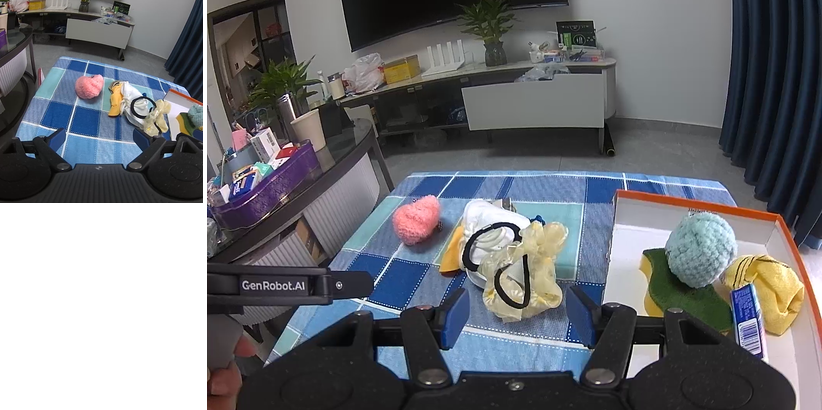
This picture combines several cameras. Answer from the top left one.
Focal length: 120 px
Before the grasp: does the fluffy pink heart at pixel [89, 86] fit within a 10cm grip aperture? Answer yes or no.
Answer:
yes
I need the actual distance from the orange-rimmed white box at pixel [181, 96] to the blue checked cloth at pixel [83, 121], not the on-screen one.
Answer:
33.1cm
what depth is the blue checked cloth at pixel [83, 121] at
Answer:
26.1cm
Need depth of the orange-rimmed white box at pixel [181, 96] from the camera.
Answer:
34.8cm
